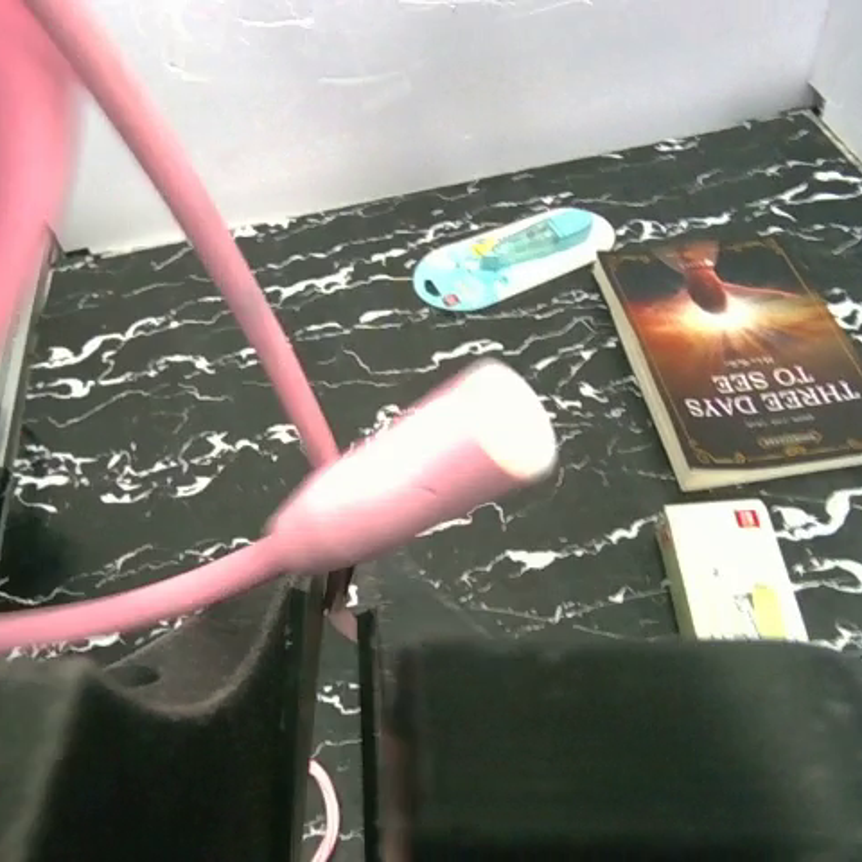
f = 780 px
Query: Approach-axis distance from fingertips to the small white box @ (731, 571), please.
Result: ~12.4 centimeters
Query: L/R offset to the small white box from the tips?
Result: 19.5 centimeters to the right
